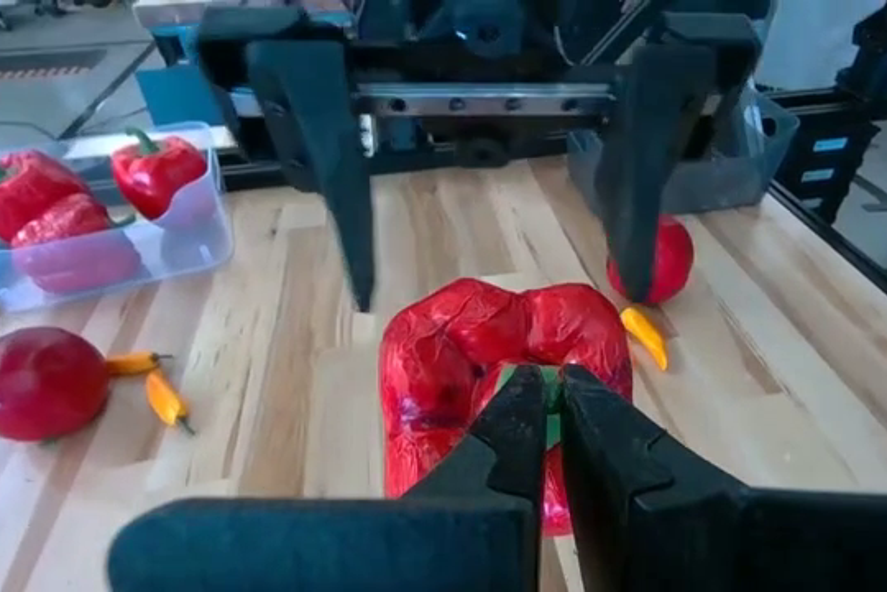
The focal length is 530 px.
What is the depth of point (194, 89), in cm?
134.2
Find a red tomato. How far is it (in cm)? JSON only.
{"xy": [43, 379], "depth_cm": 30.7}
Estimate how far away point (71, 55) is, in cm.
364.0
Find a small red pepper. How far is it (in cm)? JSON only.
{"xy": [156, 166], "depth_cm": 43.9}
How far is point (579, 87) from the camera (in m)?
0.187
